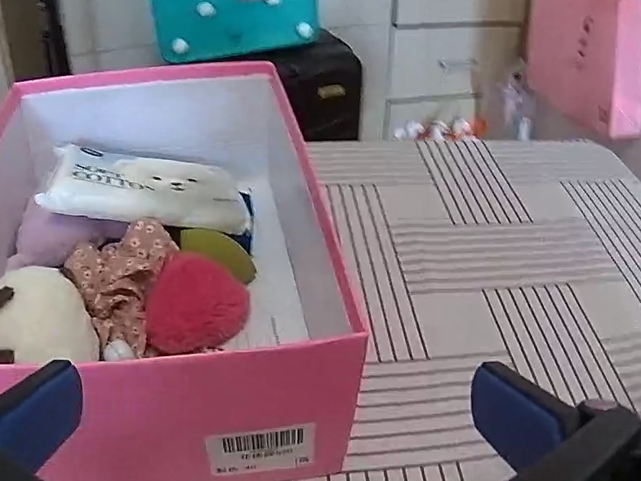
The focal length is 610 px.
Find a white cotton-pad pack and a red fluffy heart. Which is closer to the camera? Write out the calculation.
White cotton-pad pack: at (146, 193), depth ≈ 38.7 cm
Red fluffy heart: at (197, 304), depth ≈ 33.4 cm
Depths: 33.4 < 38.7
Closer to the camera: red fluffy heart
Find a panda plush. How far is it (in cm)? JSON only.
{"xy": [31, 323], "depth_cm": 27.7}
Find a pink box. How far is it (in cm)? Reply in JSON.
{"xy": [136, 415], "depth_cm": 23.0}
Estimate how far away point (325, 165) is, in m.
0.521
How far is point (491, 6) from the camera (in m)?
1.243
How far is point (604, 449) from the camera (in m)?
0.076
